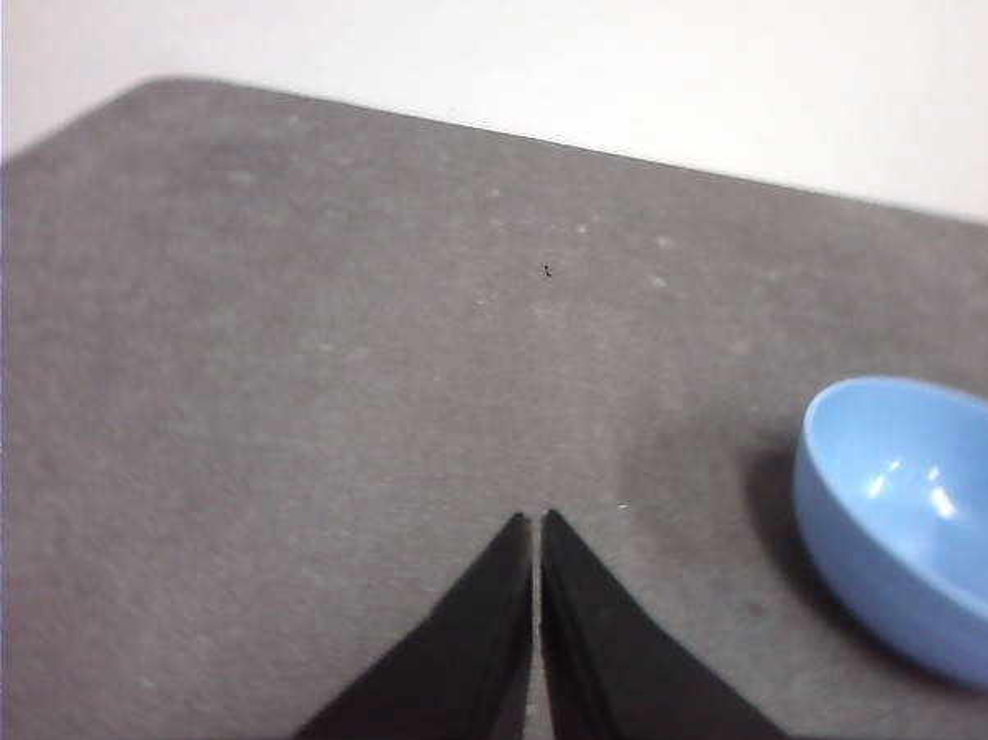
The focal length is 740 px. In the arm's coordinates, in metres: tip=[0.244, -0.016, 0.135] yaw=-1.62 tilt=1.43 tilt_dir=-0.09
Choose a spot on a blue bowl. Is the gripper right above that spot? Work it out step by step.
Blue bowl: at (937, 529)
Spot straight below the gripper: below the image
Offset right in the image ≈ 0.194 m
Offset up in the image ≈ 0.149 m
Image right, in the arm's axes = (cos(yaw), sin(yaw)) = (cos(-1.62), sin(-1.62)) = (-0.049, -0.999)
Image up, in the arm's axes = (-sin(yaw), cos(yaw)) = (0.999, -0.049)
Move = offset right × image right + offset up × image up = 0.194 × (-0.049, -0.999) + 0.149 × (0.999, -0.049) = (0.139, -0.201) m
Goal = tip + move = (0.244, -0.016) + (0.139, -0.201) = (0.383, -0.217) m
Distance to move = √(0.139² + (-0.201)²) = 0.244 m
Lined up (within 0.02 m)? 0.244 ≥ 0.02, so no
